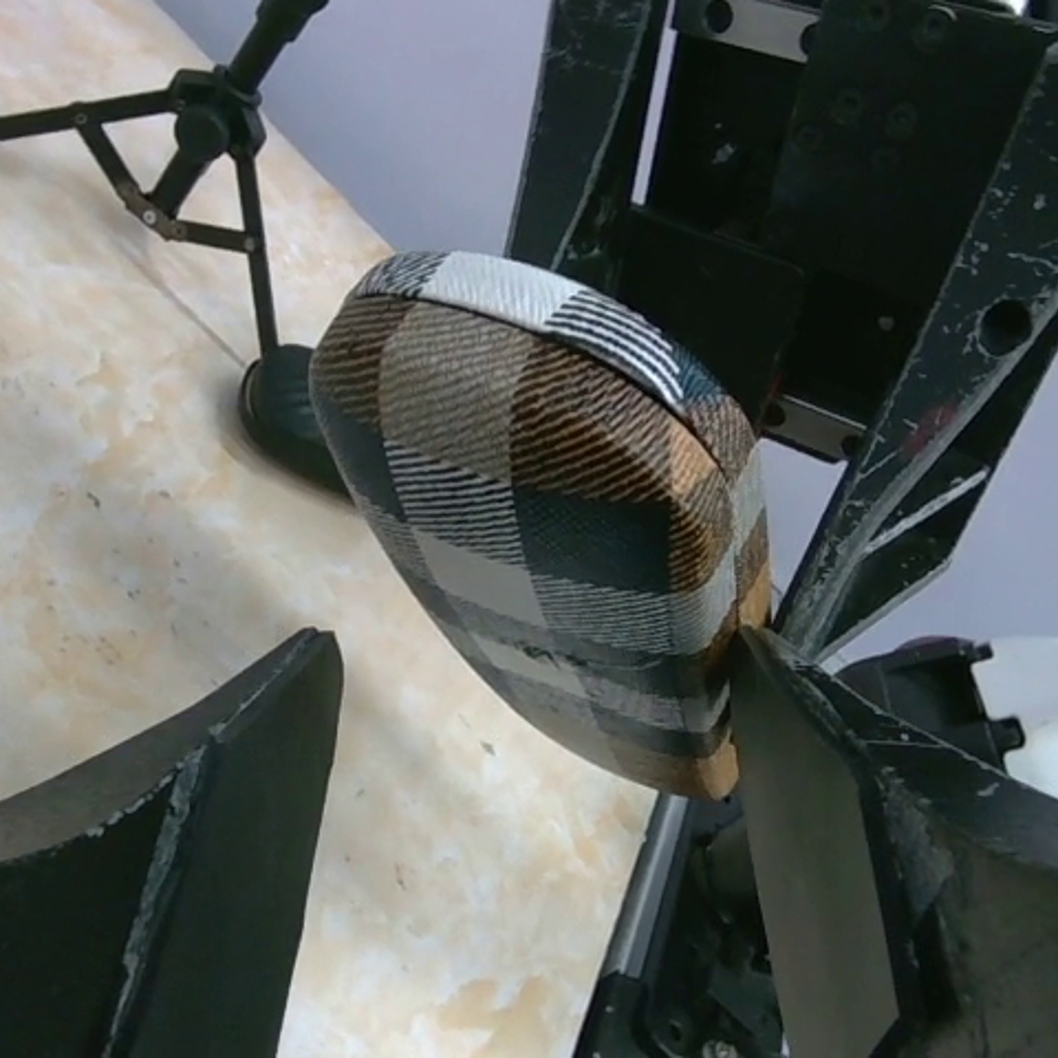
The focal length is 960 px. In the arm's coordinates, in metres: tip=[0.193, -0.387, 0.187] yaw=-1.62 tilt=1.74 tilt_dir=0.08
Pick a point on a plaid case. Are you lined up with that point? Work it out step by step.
Plaid case: pixel (543, 441)
Going straight down, the gripper lands at: (529, 652)
Gap right in the picture ~ -0.030 m
Gap up in the picture ~ -0.017 m (measured in the arm's xy plane; from this camera angle, the point appears above the landing spot)
Picture right, in the arm's axes = (cos(yaw), sin(yaw)) = (cos(-1.62), sin(-1.62)) = (-0.049, -0.999)
Picture up, in the arm's axes = (-sin(yaw), cos(yaw)) = (0.999, -0.049)
Move = gap right * picture right + gap up * picture up = -0.030 * (-0.049, -0.999) + (-0.017) * (0.999, -0.049) = (-0.016, 0.031) m
New position = tip + move = (0.193, -0.387) + (-0.016, 0.031) = (0.177, -0.356) m
Distance to move = sqrt((-0.016)**2 + 0.031**2) = 0.035 m
Lined up (within 0.02 m)? 0.035 >= 0.02, so no
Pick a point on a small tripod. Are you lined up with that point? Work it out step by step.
Small tripod: pixel (212, 98)
Going straight down, the gripper lands at: (529, 652)
Gap right in the picture ~ -0.108 m
Gap up in the picture ~ 0.314 m
Picture right, in the arm's axes = (cos(yaw), sin(yaw)) = (cos(-1.62), sin(-1.62)) = (-0.049, -0.999)
Picture up, in the arm's axes = (-sin(yaw), cos(yaw)) = (0.999, -0.049)
Move = gap right * picture right + gap up * picture up = -0.108 * (-0.049, -0.999) + 0.314 * (0.999, -0.049) = (0.319, 0.093) m
New position = tip + move = (0.193, -0.387) + (0.319, 0.093) = (0.512, -0.294) m
Distance to move = sqrt(0.319**2 + 0.093**2) = 0.332 m
Lined up (within 0.02 m)? 0.332 >= 0.02, so no
